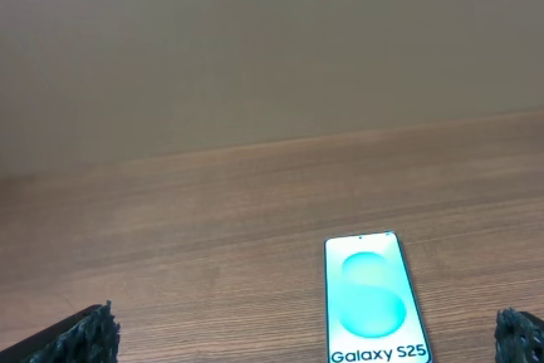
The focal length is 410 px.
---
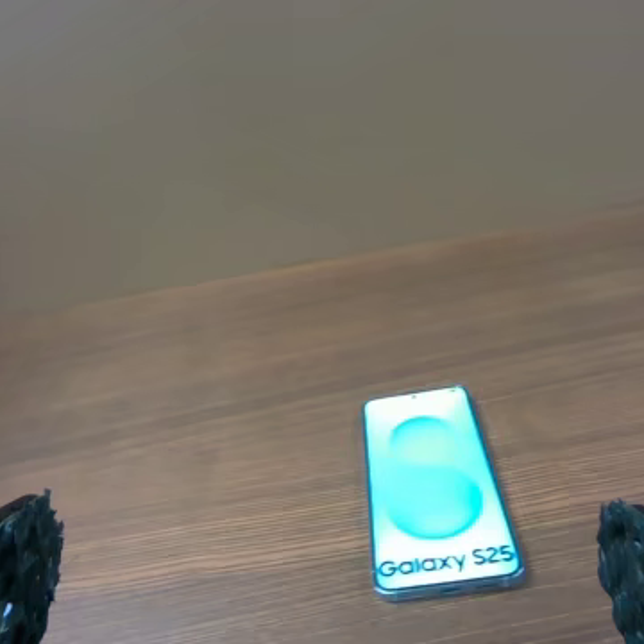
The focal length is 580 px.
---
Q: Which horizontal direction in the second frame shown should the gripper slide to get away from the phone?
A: left
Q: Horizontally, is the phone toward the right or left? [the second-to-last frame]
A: right
